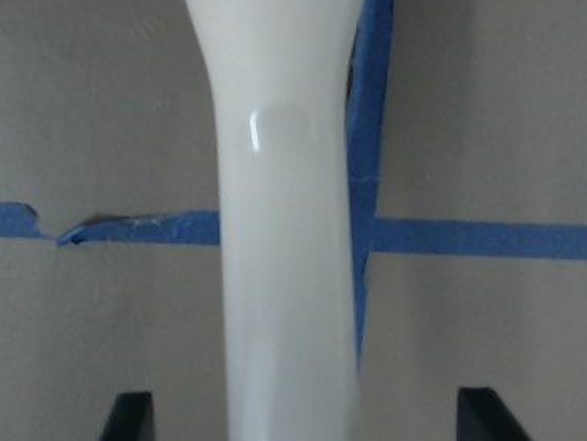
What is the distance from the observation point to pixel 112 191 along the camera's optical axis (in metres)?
0.190

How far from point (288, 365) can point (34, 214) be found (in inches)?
3.78

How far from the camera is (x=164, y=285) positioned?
20.1 centimetres

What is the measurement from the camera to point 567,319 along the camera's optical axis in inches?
8.31

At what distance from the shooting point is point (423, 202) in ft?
0.643

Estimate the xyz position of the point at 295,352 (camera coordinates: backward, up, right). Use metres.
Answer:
(-0.127, -0.022, 0.000)

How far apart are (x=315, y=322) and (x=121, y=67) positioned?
0.088 meters

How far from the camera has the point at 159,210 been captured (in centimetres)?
19.3

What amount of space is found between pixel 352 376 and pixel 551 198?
0.091 m

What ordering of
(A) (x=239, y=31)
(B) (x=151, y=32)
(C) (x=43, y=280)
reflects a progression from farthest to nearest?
1. (C) (x=43, y=280)
2. (B) (x=151, y=32)
3. (A) (x=239, y=31)

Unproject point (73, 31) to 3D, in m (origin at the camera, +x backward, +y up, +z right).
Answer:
(-0.174, 0.046, -0.053)

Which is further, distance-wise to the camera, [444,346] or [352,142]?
[444,346]

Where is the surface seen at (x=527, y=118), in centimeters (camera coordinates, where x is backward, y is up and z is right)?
(-18.9, 2.6, 5.9)

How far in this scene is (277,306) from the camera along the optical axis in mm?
127

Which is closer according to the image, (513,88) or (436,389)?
(513,88)

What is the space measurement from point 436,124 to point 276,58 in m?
0.077

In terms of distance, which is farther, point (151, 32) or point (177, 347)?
point (177, 347)

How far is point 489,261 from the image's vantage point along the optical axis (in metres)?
0.203

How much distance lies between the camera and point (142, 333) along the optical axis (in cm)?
20.5

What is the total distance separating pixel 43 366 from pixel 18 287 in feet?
0.082

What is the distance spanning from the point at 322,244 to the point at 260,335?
0.061ft

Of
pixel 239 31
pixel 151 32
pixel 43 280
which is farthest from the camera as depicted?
pixel 43 280

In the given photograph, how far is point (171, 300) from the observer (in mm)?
202
